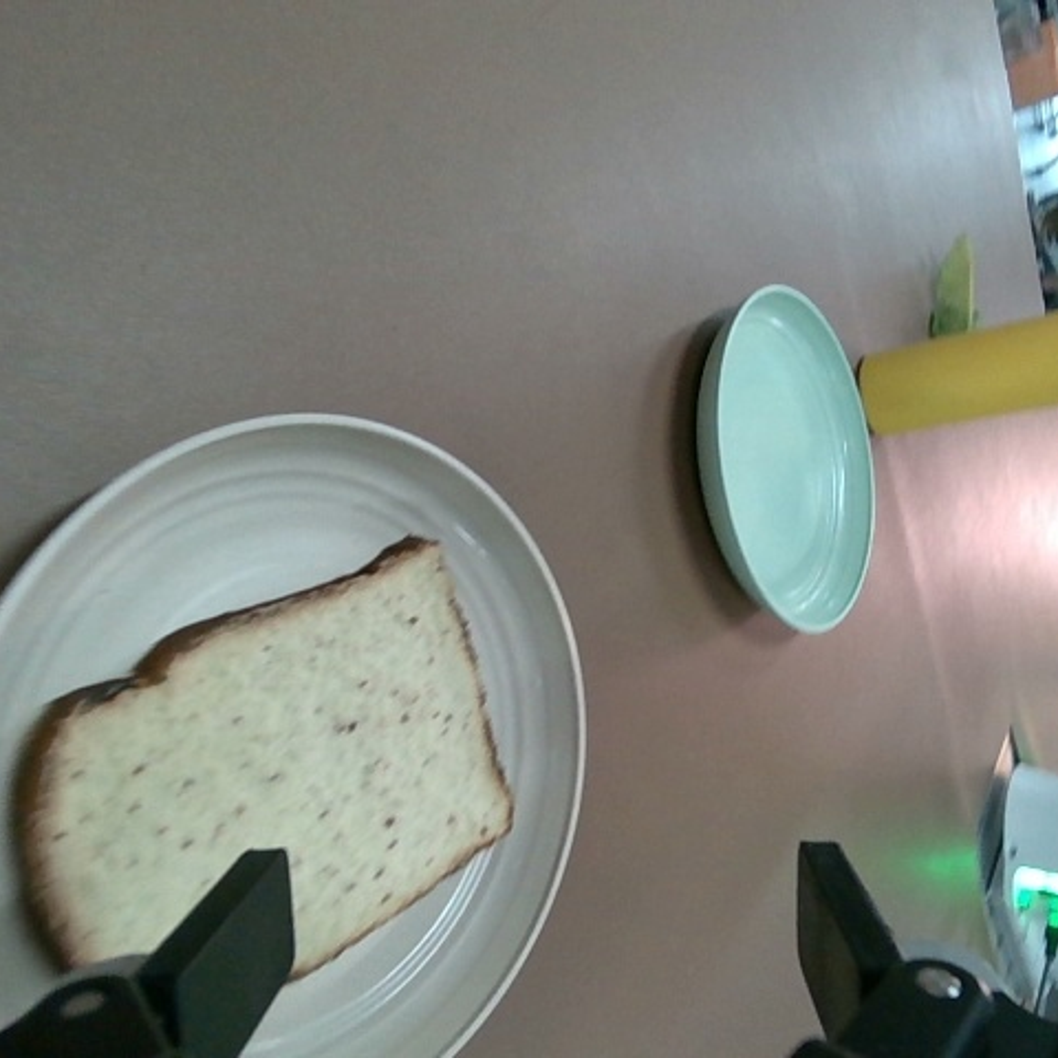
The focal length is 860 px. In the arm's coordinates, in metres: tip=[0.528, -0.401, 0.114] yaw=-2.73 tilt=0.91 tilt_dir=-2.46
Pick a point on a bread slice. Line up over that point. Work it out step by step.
Bread slice: pixel (311, 721)
Spot straight below the gripper: (264, 803)
Offset right in the image ≈ 0.015 m
Offset up in the image ≈ 0.021 m
Image right, in the arm's axes = (cos(yaw), sin(yaw)) = (cos(-2.73), sin(-2.73)) = (-0.916, -0.400)
Image up, in the arm's axes = (-sin(yaw), cos(yaw)) = (0.400, -0.916)
Move = offset right * image right + offset up * image up = 0.015 * (-0.916, -0.400) + 0.021 * (0.400, -0.916) = (-0.005, -0.025) m
New position = tip + move = (0.528, -0.401) + (-0.005, -0.025) = (0.523, -0.426) m
Length of the move = sqrt((-0.005)^2 + (-0.025)^2) = 0.025 m
Already lined up (within 0.02 m)? 0.025 >= 0.02, so no
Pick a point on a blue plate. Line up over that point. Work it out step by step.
Blue plate: pixel (781, 424)
Spot straight below the gripper: (264, 803)
Offset right in the image ≈ 0.341 m
Offset up in the image ≈ 0.173 m
Image right, in the arm's axes = (cos(yaw), sin(yaw)) = (cos(-2.73), sin(-2.73)) = (-0.916, -0.400)
Image up, in the arm's axes = (-sin(yaw), cos(yaw)) = (0.400, -0.916)
Move = offset right * image right + offset up * image up = 0.341 * (-0.916, -0.400) + 0.173 * (0.400, -0.916) = (-0.243, -0.295) m
New position = tip + move = (0.528, -0.401) + (-0.243, -0.295) = (0.285, -0.696) m
Length of the move = sqrt((-0.243)^2 + (-0.295)^2) = 0.382 m
Already lined up (within 0.02 m)? 0.382 >= 0.02, so no
